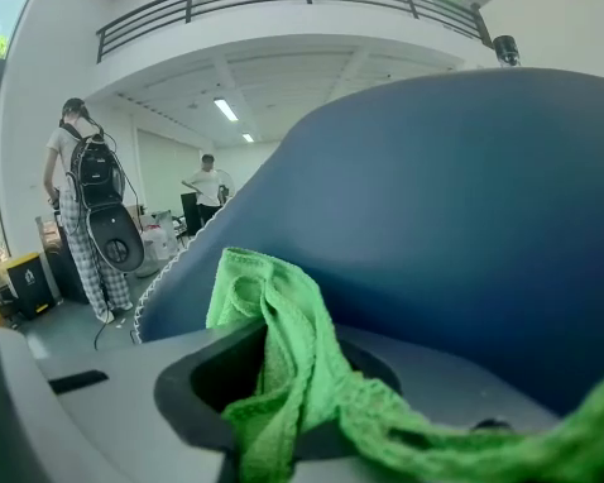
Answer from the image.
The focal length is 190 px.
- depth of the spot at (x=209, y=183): 2.7 m
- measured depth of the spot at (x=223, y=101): 2.5 m
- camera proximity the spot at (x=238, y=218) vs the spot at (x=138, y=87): The spot at (x=238, y=218)
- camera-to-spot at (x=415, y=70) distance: 2.3 m
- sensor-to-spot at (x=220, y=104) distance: 2.6 m
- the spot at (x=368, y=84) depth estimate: 2.9 m
